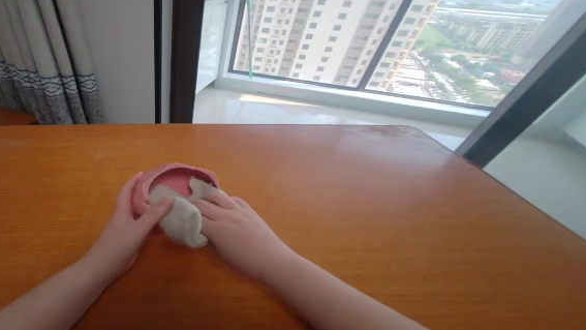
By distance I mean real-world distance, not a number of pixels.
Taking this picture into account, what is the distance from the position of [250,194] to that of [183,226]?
219mm

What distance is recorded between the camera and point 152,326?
0.29 meters

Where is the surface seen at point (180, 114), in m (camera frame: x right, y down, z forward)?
(-0.411, -0.246, 1.124)

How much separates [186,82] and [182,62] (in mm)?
97

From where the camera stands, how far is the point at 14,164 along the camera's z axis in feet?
1.45

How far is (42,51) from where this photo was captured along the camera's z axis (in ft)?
2.23

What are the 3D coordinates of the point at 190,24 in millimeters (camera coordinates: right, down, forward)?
(-299, -565, 890)

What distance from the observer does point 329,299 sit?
0.31 meters

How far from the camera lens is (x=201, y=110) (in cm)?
280.3

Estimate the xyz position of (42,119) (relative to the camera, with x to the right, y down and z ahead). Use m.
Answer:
(-0.839, -0.197, 0.885)

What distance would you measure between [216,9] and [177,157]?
2.08 metres

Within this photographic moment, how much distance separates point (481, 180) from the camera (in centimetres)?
68.5

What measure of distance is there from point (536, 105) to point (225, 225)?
1044mm

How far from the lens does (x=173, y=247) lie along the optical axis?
14.81 inches

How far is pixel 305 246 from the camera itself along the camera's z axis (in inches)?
18.02

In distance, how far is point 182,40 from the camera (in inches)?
36.77
